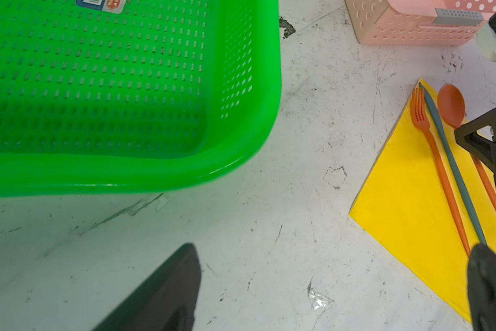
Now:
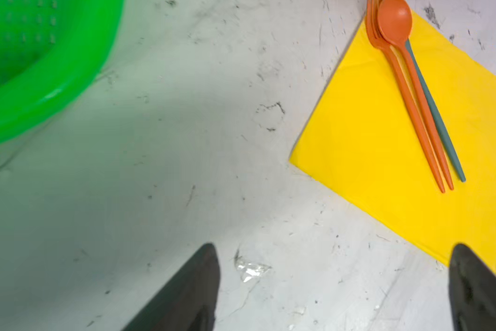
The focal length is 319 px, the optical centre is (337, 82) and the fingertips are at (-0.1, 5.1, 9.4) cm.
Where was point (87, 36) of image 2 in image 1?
[263, 117]
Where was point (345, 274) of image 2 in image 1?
[389, 317]
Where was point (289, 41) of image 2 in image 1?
[351, 118]
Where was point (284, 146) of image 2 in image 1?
[345, 202]
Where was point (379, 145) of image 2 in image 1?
[418, 211]
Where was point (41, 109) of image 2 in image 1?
[231, 167]
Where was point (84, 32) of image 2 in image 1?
[261, 115]
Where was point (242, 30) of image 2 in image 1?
[318, 107]
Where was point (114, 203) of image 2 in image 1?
[229, 231]
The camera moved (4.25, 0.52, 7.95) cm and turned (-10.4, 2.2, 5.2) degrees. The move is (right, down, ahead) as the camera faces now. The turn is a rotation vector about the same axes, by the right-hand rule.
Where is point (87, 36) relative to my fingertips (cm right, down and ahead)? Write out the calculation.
Same point in image 1: (263, 117)
Lens distortion: small
Corrected for the turn = (263, 117) rotated by (10.4, -2.2, -5.2) degrees = (251, 66)
Disparity in x = 251 − 87 = 164 px
Pixels from centre = 251 − 337 = -86 px
Depth = (focal length × move right − pixels from centre × move ahead) ÷ disparity = (319 × 4.25 − (-86) × 7.95) ÷ 164 = (1355.75 − (-683.7)) ÷ 164 = 2039.45 ÷ 164 = 12.4 cm
Right of the camera = (x − centre x) × depth ÷ focal length = (87 − 337) × 12.4 ÷ 319 = -9.7 cm
Down from the camera = (y − centre y) × depth ÷ focal length = (36 − 82) × 12.4 ÷ 319 = -1.8 cm
From the fingertips = (right, down, depth) − fingertips = (-9.7, -1.8, 12.4) − (-0.1, 5.1, 9.4) = (-9.6, -6.9, 3.0) cm
Between the fingers? no
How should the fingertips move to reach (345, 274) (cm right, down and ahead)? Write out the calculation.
Same point in image 1: (389, 317)
Lens distortion: small
Corrected for the turn = (389, 317) rotated by (10.4, -2.2, -5.2) degrees = (388, 232)
Disparity in x = 388 − 345 = 43 px
Pixels from centre = 388 − 337 = 51 px
Depth = (focal length × move right − pixels from centre × move ahead) ÷ disparity = (319 × 4.25 − 51 × 7.95) ÷ 43 = (1355.75 − 405.45) ÷ 43 = 950.3 ÷ 43 = 22.1 cm
Right of the camera ≈ 0.6 cm
Down from the camera ≈ 12.5 cm
From the fingertips = (right, down, depth) − fingertips = (0.6, 12.5, 22.1) − (-0.1, 5.1, 9.4) = (0.7, 7.4, 12.7) cm
Between the fingers? no
